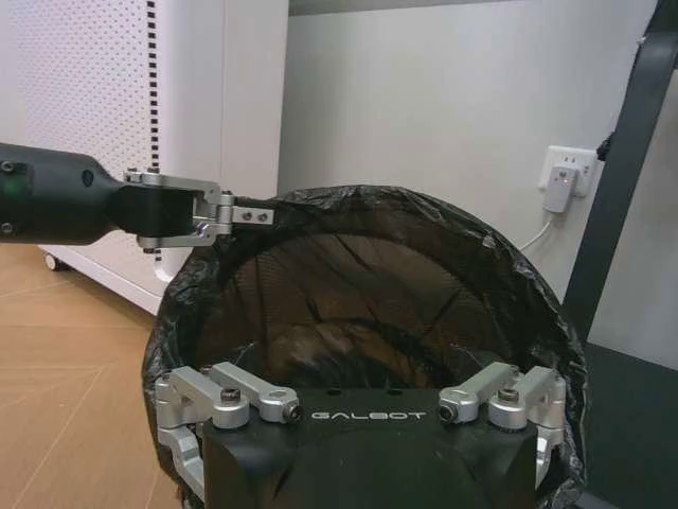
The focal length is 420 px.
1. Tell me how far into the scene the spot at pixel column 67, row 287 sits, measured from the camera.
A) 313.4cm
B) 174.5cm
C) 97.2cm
C)
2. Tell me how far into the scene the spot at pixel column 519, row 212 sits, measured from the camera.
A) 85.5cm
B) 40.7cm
A)
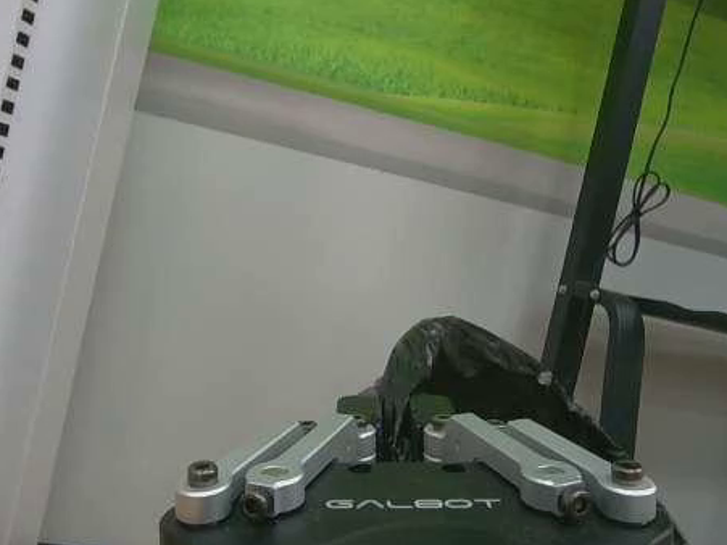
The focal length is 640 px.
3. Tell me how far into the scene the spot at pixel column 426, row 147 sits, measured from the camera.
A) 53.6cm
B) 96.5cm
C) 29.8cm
B)
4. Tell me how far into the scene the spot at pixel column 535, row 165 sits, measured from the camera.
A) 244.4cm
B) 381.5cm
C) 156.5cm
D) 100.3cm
D)
